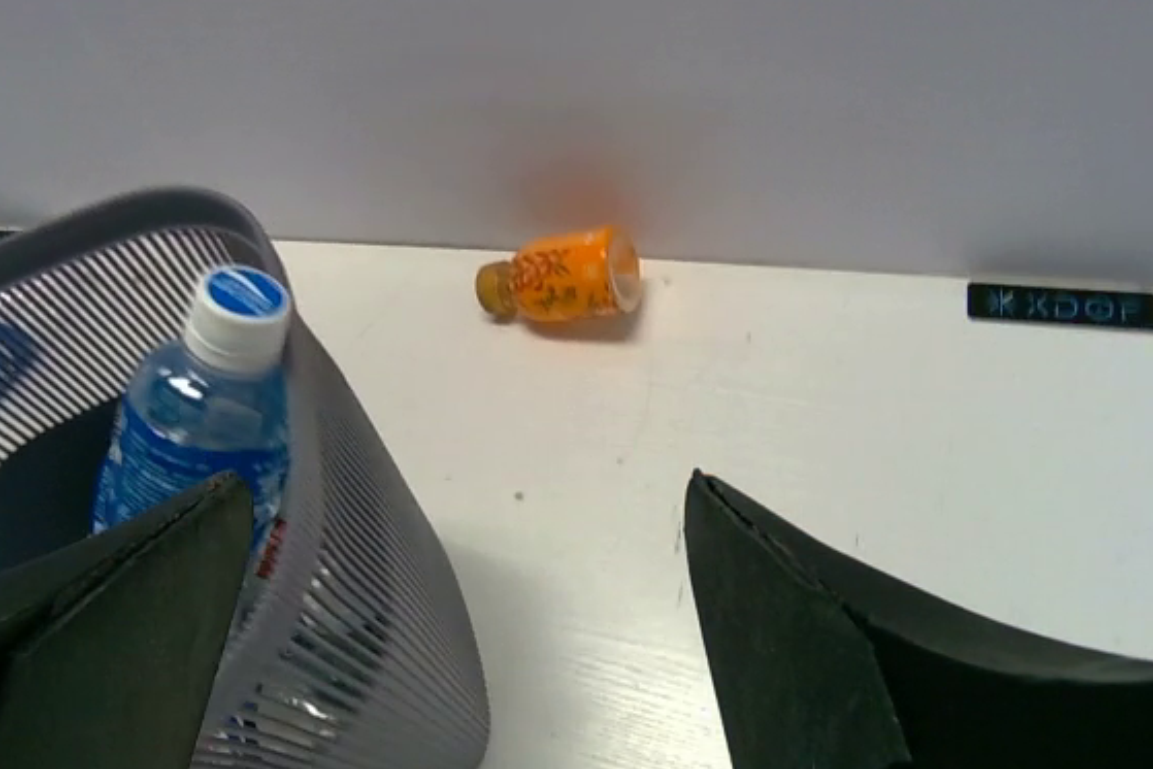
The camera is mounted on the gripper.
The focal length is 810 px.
Under the convention that brightness falls off with distance from the lens in a depth image, which object shows up more brightly, the squat orange bottle at (x=568, y=277) or the blue-labelled bottle at (x=201, y=411)? The blue-labelled bottle.
Trimming the image from the top edge downward, which of the blue-labelled bottle at (x=201, y=411) or the squat orange bottle at (x=568, y=277) stays visible longer? The blue-labelled bottle.
Explaining to a person looking back at the camera: is the squat orange bottle at (x=568, y=277) on their left or right relative to the blue-labelled bottle at (x=201, y=411)? Left.
Sliding a ruler held flat across the picture from its bottom edge upward, which of the squat orange bottle at (x=568, y=277) or the blue-labelled bottle at (x=201, y=411) does the ruler reach first? The blue-labelled bottle.
Would a gripper entering from the left border of the photo reach the blue-labelled bottle at (x=201, y=411) sooner than one entering from the right border? Yes.
